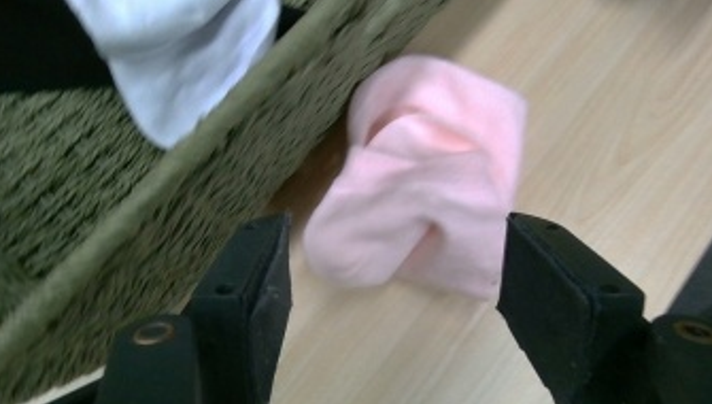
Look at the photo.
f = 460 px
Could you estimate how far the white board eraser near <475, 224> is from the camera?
white board eraser not found
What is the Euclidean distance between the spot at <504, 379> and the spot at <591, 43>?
about 7.8 in
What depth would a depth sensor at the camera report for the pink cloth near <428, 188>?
about 7.6 in
